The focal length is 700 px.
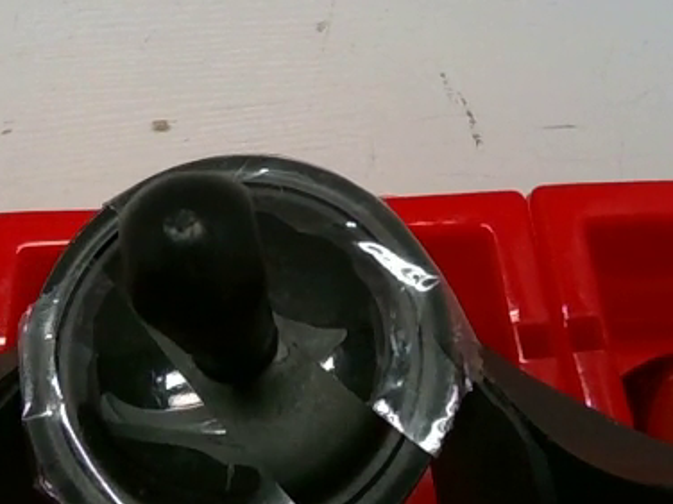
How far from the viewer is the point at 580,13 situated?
27.9 cm

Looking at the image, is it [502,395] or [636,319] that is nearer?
[502,395]

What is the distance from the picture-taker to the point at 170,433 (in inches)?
3.86

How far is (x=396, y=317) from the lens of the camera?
10.5cm

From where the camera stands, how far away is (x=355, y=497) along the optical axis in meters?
0.096

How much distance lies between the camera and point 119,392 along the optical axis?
100 mm

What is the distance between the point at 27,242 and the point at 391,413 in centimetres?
8.9

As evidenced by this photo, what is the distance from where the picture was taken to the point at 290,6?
0.272m

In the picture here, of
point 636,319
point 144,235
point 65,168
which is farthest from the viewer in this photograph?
point 65,168

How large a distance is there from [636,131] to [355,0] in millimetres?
116

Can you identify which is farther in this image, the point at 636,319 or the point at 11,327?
the point at 636,319

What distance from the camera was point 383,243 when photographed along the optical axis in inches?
4.29

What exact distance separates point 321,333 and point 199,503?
0.097 feet

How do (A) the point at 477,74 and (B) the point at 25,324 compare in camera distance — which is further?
(A) the point at 477,74

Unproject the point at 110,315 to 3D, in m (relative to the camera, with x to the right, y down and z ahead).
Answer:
(-0.034, 0.010, 0.104)

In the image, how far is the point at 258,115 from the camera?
0.252m

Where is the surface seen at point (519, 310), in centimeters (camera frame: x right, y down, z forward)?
(3.7, 1.2, 14.6)

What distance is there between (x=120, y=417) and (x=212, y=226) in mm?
43

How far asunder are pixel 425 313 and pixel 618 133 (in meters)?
0.184

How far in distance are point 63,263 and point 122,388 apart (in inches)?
0.91

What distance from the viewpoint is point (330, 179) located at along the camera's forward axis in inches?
4.48

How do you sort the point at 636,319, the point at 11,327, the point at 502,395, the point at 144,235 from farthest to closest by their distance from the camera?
the point at 636,319 > the point at 11,327 > the point at 502,395 > the point at 144,235

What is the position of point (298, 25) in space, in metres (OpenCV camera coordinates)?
(-0.015, -0.087, 0.268)
